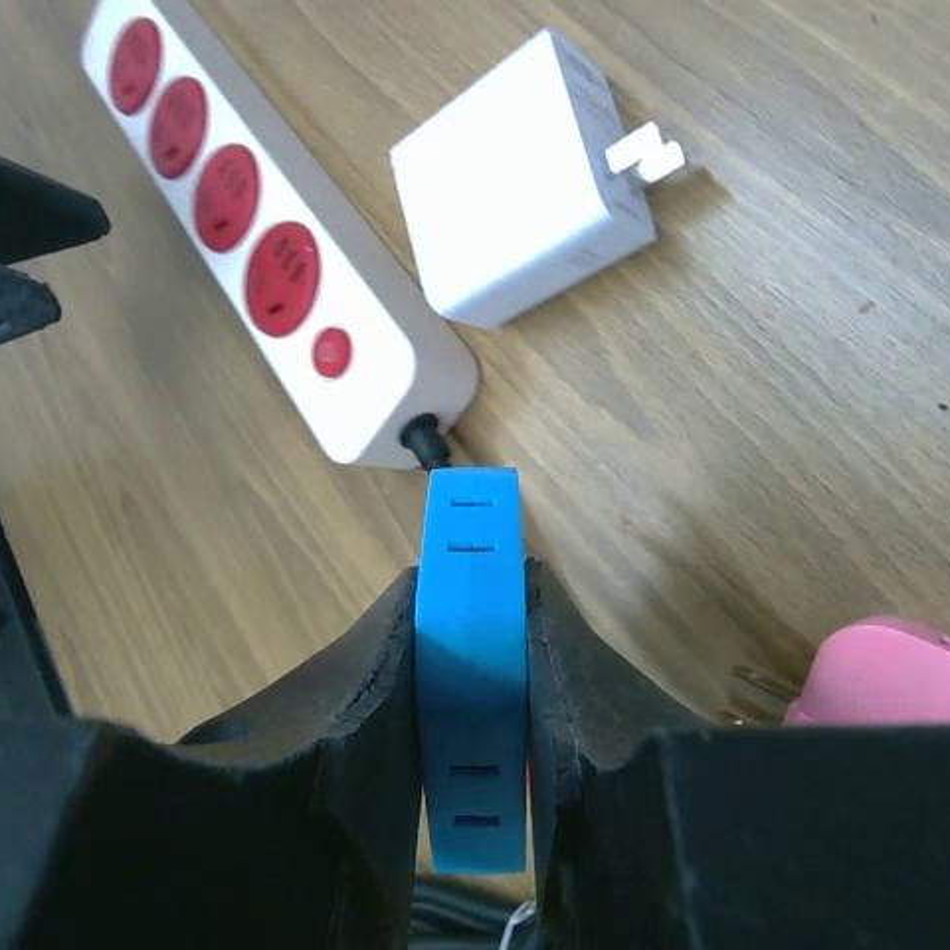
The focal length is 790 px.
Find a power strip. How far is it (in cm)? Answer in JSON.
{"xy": [246, 210], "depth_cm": 25.7}
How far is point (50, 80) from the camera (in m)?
0.41
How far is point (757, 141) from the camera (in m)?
0.19
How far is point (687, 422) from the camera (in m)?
0.20
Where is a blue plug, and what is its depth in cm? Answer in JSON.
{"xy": [472, 565], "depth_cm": 12.2}
